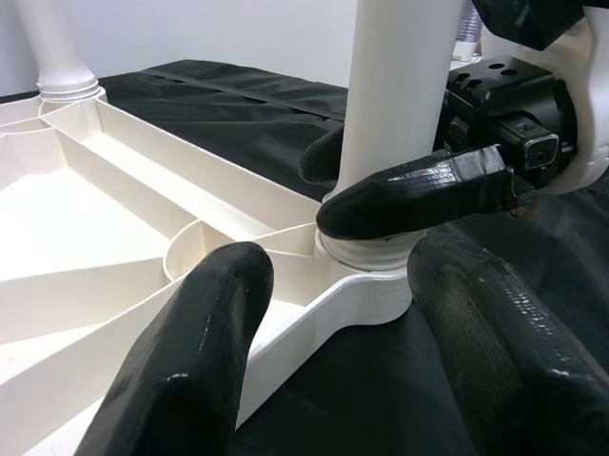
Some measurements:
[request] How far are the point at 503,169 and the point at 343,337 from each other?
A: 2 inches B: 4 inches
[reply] B: 4 inches
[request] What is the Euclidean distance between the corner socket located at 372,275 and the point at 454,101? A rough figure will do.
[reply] 3 inches
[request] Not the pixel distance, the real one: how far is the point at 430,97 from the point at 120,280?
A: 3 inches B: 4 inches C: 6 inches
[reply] C: 6 inches
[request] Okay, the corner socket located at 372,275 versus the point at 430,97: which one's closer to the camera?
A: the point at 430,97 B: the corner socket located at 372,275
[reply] A: the point at 430,97
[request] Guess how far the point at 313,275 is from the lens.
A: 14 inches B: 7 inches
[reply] B: 7 inches
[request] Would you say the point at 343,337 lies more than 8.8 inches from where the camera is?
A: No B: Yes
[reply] A: No
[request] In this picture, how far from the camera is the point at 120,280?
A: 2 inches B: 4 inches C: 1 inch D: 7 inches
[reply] D: 7 inches
